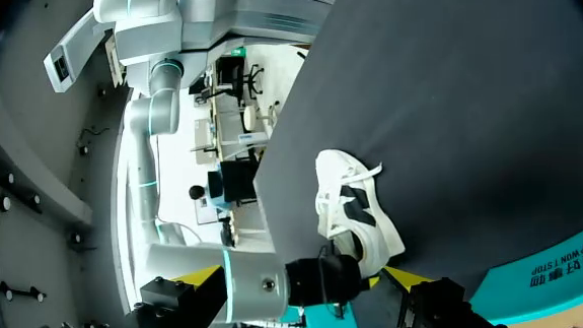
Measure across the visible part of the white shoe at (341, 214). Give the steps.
Real size ≈ 12.2 cm
Edges: (319, 221), (378, 204)
Size in pixels = √((378 - 319)² + (221 - 204)²) = 61 px
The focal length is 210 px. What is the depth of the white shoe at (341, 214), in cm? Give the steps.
Distance = focal length × real size / size in pixels = 210 × 12.2 / 61 = 42.0 cm
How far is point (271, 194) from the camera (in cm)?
101.6
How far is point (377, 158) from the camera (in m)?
0.401
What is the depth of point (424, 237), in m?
0.322
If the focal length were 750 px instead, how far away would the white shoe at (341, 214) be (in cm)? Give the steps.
Distance = focal length × real size / size in pixels = 750 × 12.2 / 61 = 150.0 cm
